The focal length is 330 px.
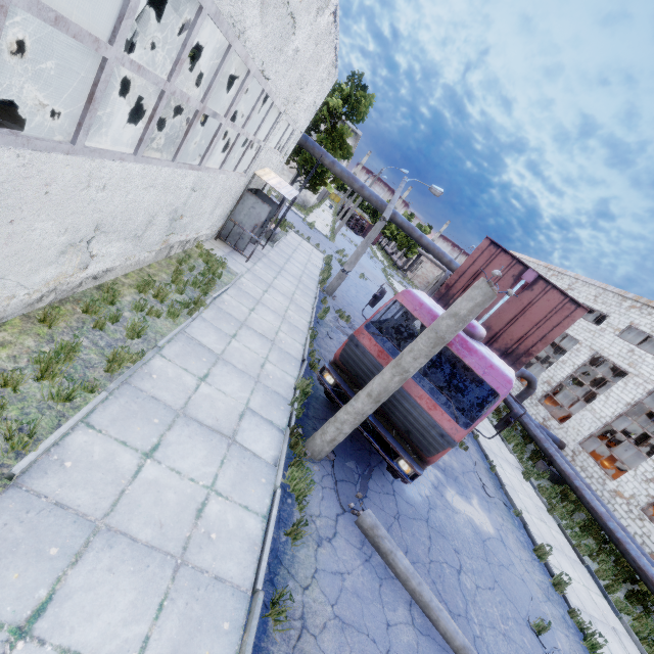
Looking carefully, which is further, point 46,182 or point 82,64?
point 82,64

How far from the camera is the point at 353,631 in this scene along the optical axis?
179 inches

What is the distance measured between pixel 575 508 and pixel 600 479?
5134 mm

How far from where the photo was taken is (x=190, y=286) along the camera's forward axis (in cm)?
890

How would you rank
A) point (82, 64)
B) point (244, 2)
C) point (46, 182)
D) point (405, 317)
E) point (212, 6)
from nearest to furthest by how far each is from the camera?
1. point (46, 182)
2. point (212, 6)
3. point (244, 2)
4. point (405, 317)
5. point (82, 64)

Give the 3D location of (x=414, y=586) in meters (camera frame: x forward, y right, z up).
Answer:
(5.50, 1.47, -4.36)

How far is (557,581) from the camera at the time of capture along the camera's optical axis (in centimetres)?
884

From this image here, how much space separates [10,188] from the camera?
351 cm

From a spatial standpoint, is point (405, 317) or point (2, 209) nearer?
point (2, 209)

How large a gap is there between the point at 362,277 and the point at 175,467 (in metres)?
24.0

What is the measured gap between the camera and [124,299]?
680 centimetres

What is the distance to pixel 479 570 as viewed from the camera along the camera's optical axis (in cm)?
738

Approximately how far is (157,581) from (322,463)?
12.0 feet

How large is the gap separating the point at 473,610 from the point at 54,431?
25.7ft

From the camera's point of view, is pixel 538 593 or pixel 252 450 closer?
pixel 252 450

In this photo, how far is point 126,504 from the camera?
13.1 ft

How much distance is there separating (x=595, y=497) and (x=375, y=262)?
3624cm

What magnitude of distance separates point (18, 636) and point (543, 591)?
10746 mm

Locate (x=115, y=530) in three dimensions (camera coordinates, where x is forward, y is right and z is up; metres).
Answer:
(3.72, -2.40, -2.32)

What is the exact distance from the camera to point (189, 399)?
5.88 metres

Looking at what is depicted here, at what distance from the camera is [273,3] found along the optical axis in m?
5.87

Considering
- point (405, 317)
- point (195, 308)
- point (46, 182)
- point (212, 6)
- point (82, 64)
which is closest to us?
point (46, 182)

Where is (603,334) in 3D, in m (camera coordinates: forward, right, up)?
(22.95, 19.40, -0.54)
